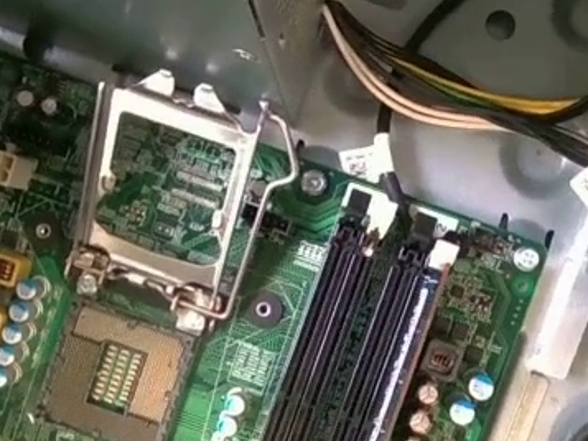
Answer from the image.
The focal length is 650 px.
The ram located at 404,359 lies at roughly 18.3 cm from the camera.
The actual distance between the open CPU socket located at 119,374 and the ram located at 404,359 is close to 9.3 cm.
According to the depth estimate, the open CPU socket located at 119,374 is 21.0 cm from the camera.
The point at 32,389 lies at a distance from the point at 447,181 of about 15.3 cm.
